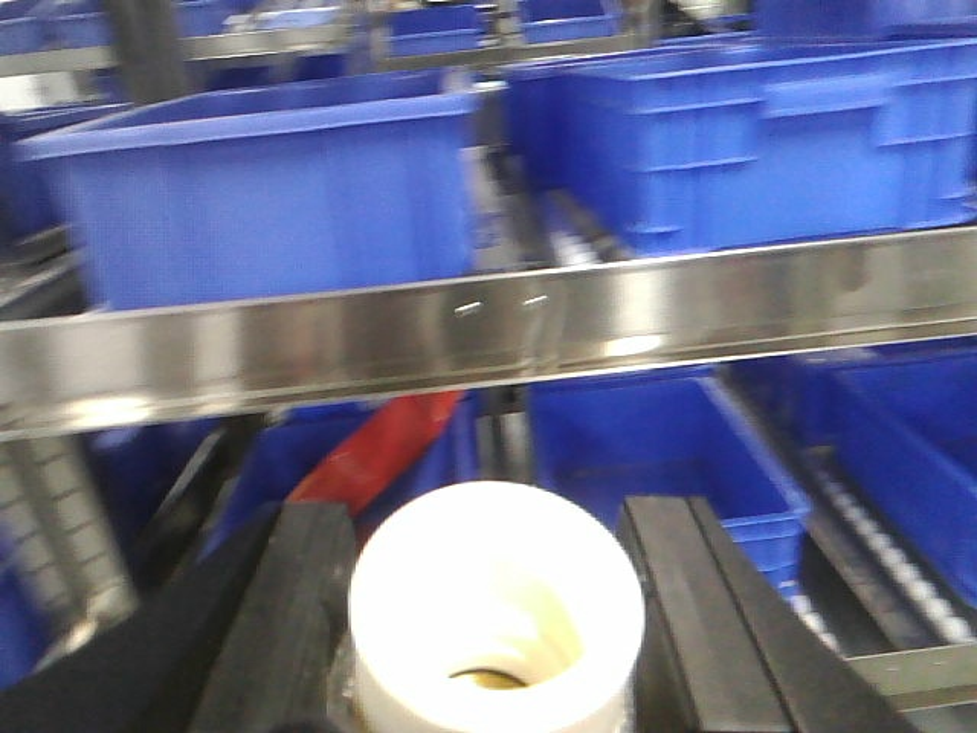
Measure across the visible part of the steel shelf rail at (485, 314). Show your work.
Real size ≈ 9.4 cm
Edges: (482, 277), (493, 383)
Size in the image = √((493 − 482)² + (383 − 277)²) = 107 px
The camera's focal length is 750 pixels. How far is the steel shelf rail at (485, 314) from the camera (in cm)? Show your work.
Distance = focal length × real size / size in the image = 750 × 9.4 / 107 = 65.9 cm
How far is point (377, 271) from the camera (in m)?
0.641
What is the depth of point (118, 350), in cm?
63.9
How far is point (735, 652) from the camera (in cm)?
7.9
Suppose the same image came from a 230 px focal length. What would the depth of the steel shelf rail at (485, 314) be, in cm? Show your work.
Distance = focal length × real size / size in the image = 230 × 9.4 / 107 = 20.2 cm
